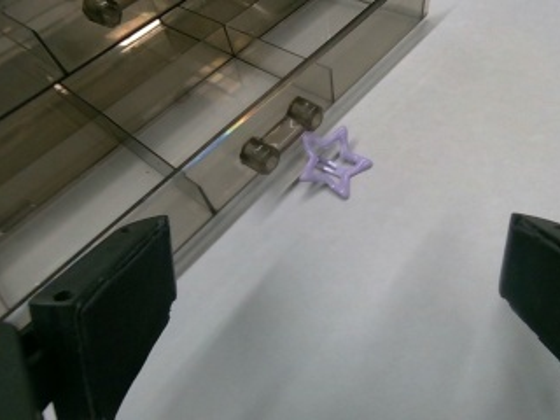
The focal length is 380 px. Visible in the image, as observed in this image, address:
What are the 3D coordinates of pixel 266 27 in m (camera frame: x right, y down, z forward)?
(-0.007, -0.100, 0.207)

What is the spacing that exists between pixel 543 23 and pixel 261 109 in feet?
0.491

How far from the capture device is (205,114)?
182 mm

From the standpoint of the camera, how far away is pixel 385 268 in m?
0.123

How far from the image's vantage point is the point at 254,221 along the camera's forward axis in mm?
143

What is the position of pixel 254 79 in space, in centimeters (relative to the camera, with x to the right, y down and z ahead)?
(-1.2, -6.5, 18.9)

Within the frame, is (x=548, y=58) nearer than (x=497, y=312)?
No

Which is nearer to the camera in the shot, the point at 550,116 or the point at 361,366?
the point at 361,366

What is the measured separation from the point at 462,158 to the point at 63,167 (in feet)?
0.534

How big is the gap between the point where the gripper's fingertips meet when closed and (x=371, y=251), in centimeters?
2.2

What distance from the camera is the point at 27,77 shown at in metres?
0.140

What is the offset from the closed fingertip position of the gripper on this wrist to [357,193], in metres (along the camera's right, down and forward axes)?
(0.014, -0.014, 0.028)

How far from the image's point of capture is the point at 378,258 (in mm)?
125

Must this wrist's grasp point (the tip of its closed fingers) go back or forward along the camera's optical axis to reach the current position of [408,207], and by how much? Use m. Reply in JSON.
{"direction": "forward", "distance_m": 0.021}

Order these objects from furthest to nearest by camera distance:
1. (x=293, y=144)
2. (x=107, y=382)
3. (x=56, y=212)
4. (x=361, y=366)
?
(x=56, y=212), (x=293, y=144), (x=361, y=366), (x=107, y=382)

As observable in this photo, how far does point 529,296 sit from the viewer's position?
8.0cm

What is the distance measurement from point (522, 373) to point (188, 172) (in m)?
0.112

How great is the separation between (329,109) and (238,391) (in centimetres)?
11.9

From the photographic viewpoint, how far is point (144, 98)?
0.176 meters

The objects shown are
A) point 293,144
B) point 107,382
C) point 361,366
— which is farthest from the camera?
point 293,144

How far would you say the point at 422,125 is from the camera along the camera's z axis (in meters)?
0.154

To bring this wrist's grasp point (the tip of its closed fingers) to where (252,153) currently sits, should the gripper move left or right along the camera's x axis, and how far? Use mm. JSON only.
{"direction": "left", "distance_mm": 24}

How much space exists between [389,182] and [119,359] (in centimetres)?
10.7

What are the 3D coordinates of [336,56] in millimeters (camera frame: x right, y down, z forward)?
(23, -61, 150)

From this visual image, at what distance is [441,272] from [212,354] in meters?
0.076

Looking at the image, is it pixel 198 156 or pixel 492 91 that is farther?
pixel 492 91

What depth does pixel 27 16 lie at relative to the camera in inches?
5.19
